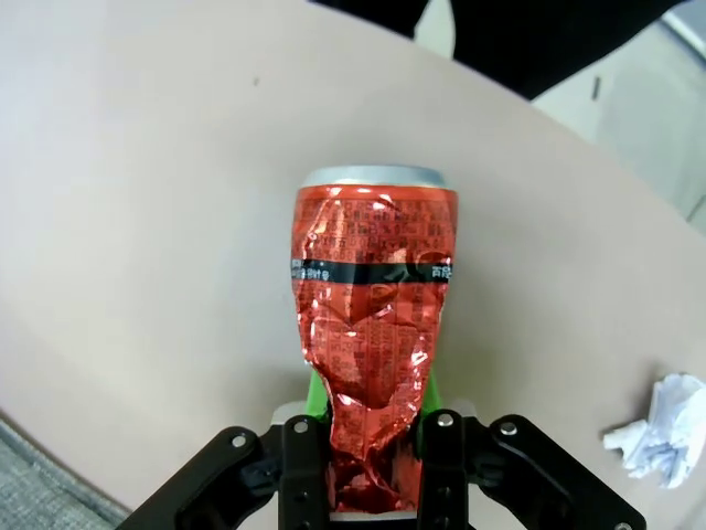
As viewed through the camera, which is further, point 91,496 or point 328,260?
point 91,496

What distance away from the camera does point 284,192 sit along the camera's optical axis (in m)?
0.16

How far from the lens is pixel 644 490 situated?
15.7cm

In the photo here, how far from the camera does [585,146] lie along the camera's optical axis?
0.15 m

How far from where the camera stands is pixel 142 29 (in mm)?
157

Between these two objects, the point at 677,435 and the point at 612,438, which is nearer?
the point at 677,435

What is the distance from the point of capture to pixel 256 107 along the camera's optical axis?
0.16 m

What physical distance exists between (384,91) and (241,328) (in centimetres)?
11.4

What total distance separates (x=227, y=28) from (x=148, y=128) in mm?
59

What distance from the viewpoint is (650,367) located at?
0.15 metres

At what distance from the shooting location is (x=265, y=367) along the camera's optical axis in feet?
0.53

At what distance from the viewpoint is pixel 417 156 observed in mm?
154

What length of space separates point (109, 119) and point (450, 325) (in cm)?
18.2

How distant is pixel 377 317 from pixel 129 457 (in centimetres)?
15.8

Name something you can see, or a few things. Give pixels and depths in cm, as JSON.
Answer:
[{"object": "crumpled paper wad", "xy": [664, 428], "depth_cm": 13.4}, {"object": "crushed red can", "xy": [374, 366], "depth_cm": 10.5}]

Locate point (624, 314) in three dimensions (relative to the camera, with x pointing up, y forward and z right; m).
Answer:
(-0.018, 0.153, 0.124)

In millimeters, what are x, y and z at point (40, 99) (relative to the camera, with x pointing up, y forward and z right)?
(98, 161, -173)
